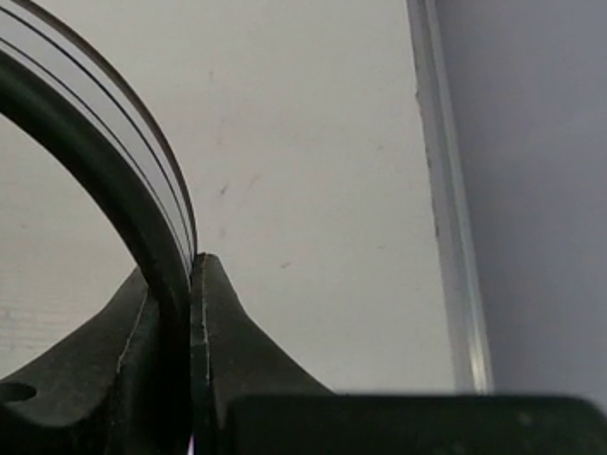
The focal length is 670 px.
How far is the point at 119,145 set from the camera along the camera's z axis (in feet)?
0.341

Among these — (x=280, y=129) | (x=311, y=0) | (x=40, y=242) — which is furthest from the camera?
(x=311, y=0)

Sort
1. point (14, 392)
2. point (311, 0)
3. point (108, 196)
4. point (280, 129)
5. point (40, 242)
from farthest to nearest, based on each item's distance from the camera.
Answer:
point (311, 0), point (280, 129), point (40, 242), point (108, 196), point (14, 392)

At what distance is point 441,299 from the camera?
0.482 meters

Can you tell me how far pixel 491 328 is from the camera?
0.534m

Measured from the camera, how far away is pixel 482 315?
52.4cm

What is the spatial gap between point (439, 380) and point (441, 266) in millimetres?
83

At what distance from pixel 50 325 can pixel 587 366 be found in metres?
0.342

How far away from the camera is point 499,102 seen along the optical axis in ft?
1.777

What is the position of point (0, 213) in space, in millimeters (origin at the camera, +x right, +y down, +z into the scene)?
(-162, -7, 343)

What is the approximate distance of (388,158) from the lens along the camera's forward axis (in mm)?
493

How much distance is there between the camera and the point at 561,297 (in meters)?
0.487

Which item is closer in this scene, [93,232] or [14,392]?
[14,392]

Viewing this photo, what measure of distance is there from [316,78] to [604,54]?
191 mm

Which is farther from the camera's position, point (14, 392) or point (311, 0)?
point (311, 0)

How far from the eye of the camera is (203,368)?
0.086 metres

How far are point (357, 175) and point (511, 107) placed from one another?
0.145 metres

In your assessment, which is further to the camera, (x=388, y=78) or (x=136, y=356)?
(x=388, y=78)

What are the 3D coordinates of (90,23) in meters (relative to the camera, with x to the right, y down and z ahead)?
(-0.132, -0.127, 0.398)

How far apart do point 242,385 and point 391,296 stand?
39.0 cm

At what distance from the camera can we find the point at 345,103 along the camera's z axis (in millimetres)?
486

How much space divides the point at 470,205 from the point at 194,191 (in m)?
0.248

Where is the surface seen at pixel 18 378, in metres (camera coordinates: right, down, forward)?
(-0.034, 0.018, 0.078)
